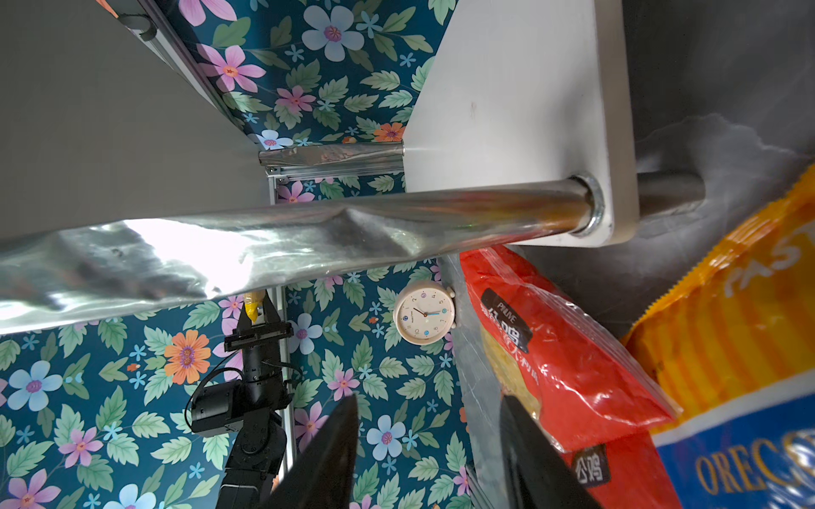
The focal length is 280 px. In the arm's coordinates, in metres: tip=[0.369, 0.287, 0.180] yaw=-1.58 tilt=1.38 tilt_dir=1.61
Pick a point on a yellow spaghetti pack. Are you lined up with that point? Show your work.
Yellow spaghetti pack: pixel (723, 340)
Where the gripper would land, going straight down: (707, 348)
Error right in the picture: about 0.003 m
Error up in the picture: about 0.007 m
Picture right, in the arm's axes = (cos(yaw), sin(yaw)) = (cos(-1.58), sin(-1.58)) = (-0.009, -1.000)
Picture up, in the arm's axes = (-sin(yaw), cos(yaw)) = (1.000, -0.009)
Move = error right * picture right + error up * picture up = 0.003 * (-0.009, -1.000) + 0.007 * (1.000, -0.009) = (0.007, -0.003) m
Target = tip + move = (0.369, 0.287) + (0.007, -0.003) = (0.376, 0.284) m
Distance to move = sqrt(0.007^2 + (-0.003)^2) = 0.008 m
Lined up (within 0.02 m)? 0.008 < 0.02, so yes
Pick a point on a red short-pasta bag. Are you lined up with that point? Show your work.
Red short-pasta bag: pixel (601, 400)
Where the gripper would land, going straight down: (707, 348)
Error right in the picture: about -0.020 m
Error up in the picture: about -0.057 m
Picture right, in the arm's axes = (cos(yaw), sin(yaw)) = (cos(-1.58), sin(-1.58)) = (-0.009, -1.000)
Picture up, in the arm's axes = (-sin(yaw), cos(yaw)) = (1.000, -0.009)
Move = error right * picture right + error up * picture up = -0.020 * (-0.009, -1.000) + (-0.057) * (1.000, -0.009) = (-0.057, 0.021) m
Target = tip + move = (0.369, 0.287) + (-0.057, 0.021) = (0.312, 0.308) m
Distance to move = sqrt((-0.057)^2 + 0.021^2) = 0.061 m
Lined up (within 0.02 m)? 0.061 >= 0.02, so no
